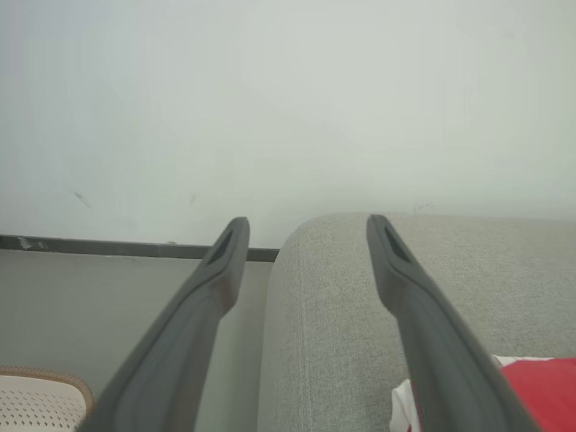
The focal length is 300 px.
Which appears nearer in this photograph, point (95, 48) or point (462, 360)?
point (462, 360)

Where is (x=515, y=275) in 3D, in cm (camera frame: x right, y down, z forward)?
(26.0, 6.7, 32.4)

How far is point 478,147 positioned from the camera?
2.147 feet

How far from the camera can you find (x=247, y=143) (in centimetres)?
67.0

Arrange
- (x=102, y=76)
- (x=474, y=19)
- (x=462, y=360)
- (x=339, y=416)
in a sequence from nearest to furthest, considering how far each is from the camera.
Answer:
(x=462, y=360) → (x=339, y=416) → (x=474, y=19) → (x=102, y=76)

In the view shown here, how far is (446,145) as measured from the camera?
656 millimetres

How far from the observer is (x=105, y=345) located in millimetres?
630

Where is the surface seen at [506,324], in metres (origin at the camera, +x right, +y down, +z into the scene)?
(0.209, 0.103, 0.266)

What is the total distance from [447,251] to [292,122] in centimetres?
41.4

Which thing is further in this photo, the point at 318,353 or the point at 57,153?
the point at 57,153

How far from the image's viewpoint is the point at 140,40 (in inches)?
22.30

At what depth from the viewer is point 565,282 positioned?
0.31 meters

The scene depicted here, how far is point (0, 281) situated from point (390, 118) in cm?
103.5

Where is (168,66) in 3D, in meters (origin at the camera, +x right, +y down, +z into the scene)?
(-0.227, -0.285, 0.589)

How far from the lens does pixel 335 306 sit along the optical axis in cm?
30.2

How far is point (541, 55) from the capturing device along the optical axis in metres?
0.55

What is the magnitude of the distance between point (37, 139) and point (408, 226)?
0.80 m

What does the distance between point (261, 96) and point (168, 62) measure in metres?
0.18

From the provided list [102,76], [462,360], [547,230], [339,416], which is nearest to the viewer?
[462,360]

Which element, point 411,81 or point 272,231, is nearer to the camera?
point 411,81

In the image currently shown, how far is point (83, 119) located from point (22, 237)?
44.5 cm

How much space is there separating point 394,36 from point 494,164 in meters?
0.37

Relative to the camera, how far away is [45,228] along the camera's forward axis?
2.661 ft
